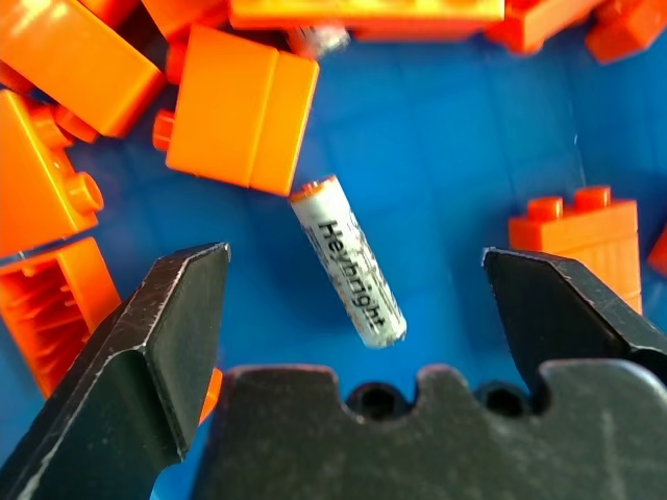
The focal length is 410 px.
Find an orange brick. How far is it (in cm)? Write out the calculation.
Pixel: (240, 109)
Edges: (223, 182), (257, 43)
Span in the image = sqrt((257 - 223)^2 + (182 - 43)^2) = 143 px
Physical span ≈ 3.3 cm
Depth = focal length * physical span / span in the image = 410 * 3.3 / 143 = 9.5 cm
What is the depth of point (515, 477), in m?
0.041
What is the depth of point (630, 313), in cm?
6.7
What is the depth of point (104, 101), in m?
0.093
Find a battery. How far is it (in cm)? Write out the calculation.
Pixel: (348, 260)
Edges: (309, 183), (390, 345)
Span in the image = sqrt((390 - 309)^2 + (345 - 183)^2) = 181 px
Physical span ≈ 5.1 cm
Depth = focal length * physical span / span in the image = 410 * 5.1 / 181 = 11.6 cm
